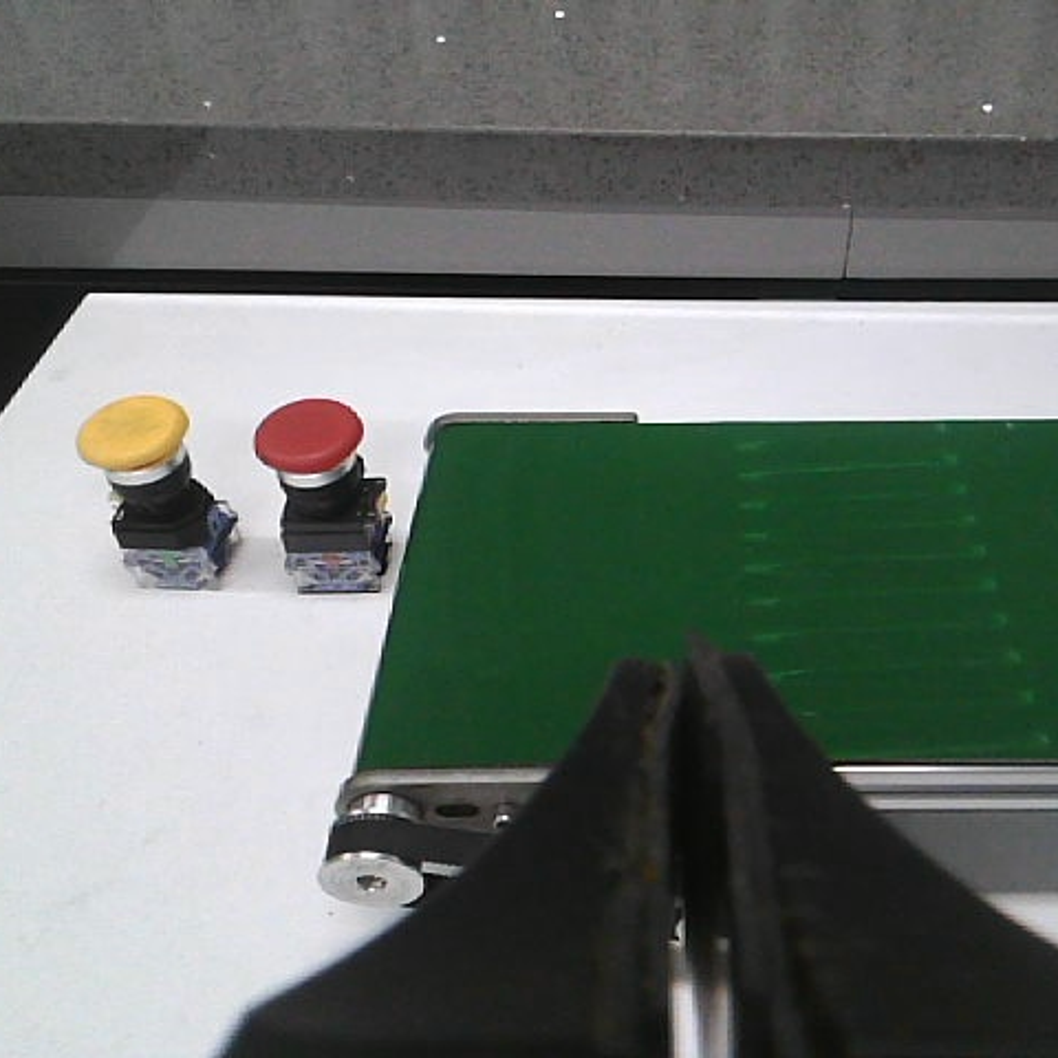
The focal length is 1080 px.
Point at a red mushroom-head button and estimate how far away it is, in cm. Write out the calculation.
Pixel: (309, 435)
Opposite edges: (256, 436), (360, 436)
Size in the image = 360 - 256 = 104 px
Physical size ≈ 3.7 cm
Distance from the camera = focal length * physical size / size in the image = 1080 * 3.7 / 104 = 38.4 cm
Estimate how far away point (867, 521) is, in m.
0.37
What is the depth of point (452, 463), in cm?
39.2
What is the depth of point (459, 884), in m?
0.07
